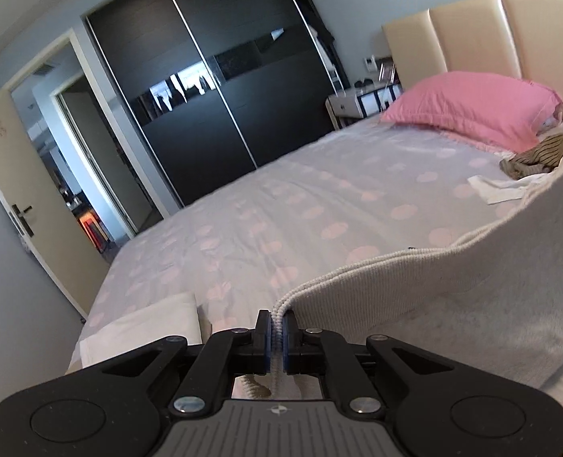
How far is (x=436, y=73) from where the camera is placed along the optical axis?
1.284 metres

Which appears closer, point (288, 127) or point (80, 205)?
point (288, 127)

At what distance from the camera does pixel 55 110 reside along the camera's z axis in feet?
8.213

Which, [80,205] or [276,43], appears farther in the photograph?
[80,205]

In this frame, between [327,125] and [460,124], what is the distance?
1.616 m

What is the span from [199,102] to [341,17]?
1306 millimetres

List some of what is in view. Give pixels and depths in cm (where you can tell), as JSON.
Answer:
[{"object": "cream knit garment", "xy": [476, 282]}, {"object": "pink pillow", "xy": [472, 104], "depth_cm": 82.7}, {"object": "white cloth", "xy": [496, 189], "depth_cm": 58.5}, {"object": "bed", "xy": [276, 195], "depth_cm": 110.3}, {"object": "brown striped garment", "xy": [536, 156]}, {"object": "open doorway", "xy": [63, 147], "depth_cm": 270.9}]

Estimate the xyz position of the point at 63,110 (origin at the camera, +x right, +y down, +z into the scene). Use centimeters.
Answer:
(-251.4, -142.9, 260.4)

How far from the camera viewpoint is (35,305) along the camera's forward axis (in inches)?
52.23

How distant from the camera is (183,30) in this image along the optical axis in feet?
6.116

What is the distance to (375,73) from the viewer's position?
6.344 feet

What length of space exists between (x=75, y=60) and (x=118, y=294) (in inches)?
118.21

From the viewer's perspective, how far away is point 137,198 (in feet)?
12.057

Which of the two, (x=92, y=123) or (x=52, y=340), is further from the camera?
(x=92, y=123)

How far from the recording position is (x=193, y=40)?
1917 mm

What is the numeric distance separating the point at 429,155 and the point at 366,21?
4.739 ft

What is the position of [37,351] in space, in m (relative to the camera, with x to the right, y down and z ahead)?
(-1.392, 0.671, 1.173)

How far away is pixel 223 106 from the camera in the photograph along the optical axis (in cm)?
218.3
